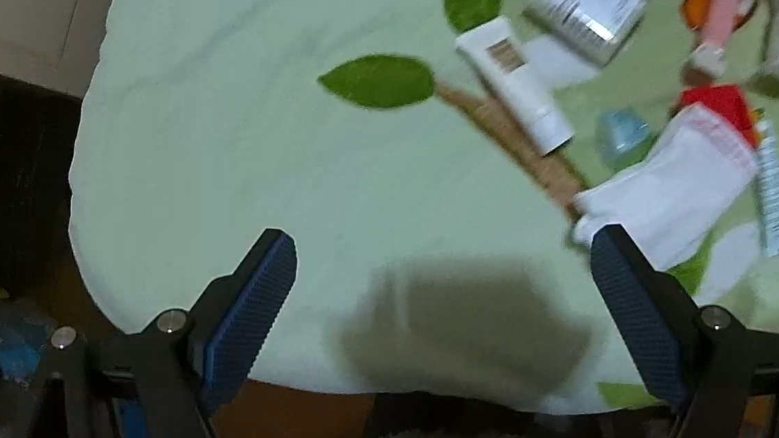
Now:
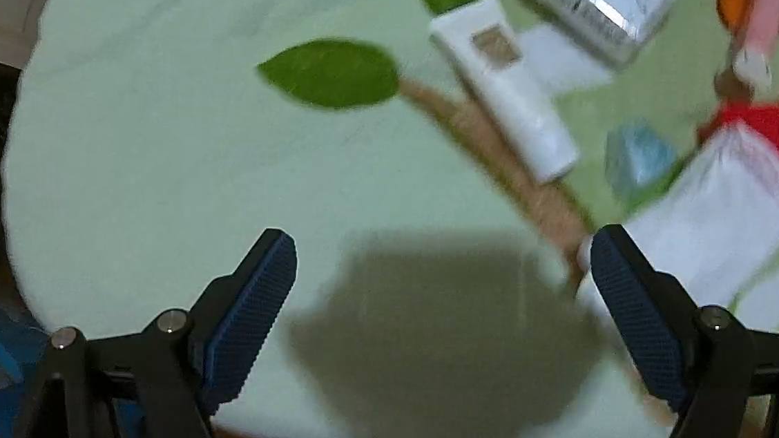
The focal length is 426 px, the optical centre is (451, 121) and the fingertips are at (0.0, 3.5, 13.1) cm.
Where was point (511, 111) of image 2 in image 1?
[521, 103]
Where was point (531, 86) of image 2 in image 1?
[535, 83]
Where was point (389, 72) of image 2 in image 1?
[426, 78]
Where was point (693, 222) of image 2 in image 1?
[660, 176]
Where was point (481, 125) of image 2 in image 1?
[498, 115]
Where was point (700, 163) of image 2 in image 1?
[667, 134]
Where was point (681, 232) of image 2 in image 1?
[650, 184]
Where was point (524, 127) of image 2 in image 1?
[531, 114]
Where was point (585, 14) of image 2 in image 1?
[572, 26]
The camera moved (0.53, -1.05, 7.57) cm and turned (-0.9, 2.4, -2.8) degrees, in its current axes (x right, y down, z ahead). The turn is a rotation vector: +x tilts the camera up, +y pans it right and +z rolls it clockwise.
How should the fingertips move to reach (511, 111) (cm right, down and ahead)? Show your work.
In image 1: (521, 103)
Lens distortion: small
Corrected for the turn = (521, 103) rotated by (0.9, -2.4, 2.8) degrees = (504, 99)
Shift in y = 99 − 111 = -12 px
Pixels from centre = 99 − 121 = -22 px
Depth = (focal length × move down − pixels from centre × move ahead) / shift = (426 × (-1.05) − (-22) × 7.57) / (-12) = (-447.3 − (-166.54)) / (-12) = -280.76 / (-12) = 23.4 cm
Right of the camera = (x − centre x) × depth / focal length = (511 − 451) × 23.4 / 426 = 3.3 cm
Down from the camera = (y − centre y) × depth / focal length = (111 − 121) × 23.4 / 426 = -0.5 cm
Offset = (right, down, depth) − fingertips = (3.3, -0.5, 23.4) − (0.0, 3.5, 13.1) = (3.3, -4.0, 10.3) cm
Would the fingertips close on that exact spot? no
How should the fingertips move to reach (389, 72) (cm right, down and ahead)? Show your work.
In image 1: (426, 78)
Lens distortion: small
Corrected for the turn = (426, 78) rotated by (0.9, -2.4, 2.8) degrees = (410, 69)
Shift in x = 410 − 389 = 21 px
Pixels from centre = 410 − 451 = -41 px
Depth = (focal length × move right − pixels from centre × move ahead) / shift = (426 × 0.53 − (-41) × 7.57) / 21 = (225.78 − (-310.37)) / 21 = 536.15 / 21 = 25.5 cm
Right of the camera = (x − centre x) × depth / focal length = (389 − 451) × 25.5 / 426 = -3.7 cm
Down from the camera = (y − centre y) × depth / focal length = (72 − 121) × 25.5 / 426 = -2.9 cm
Offset = (right, down, depth) − fingertips = (-3.7, -2.9, 25.5) − (0.0, 3.5, 13.1) = (-3.7, -6.4, 12.4) cm
Would the fingertips close on that exact spot? no
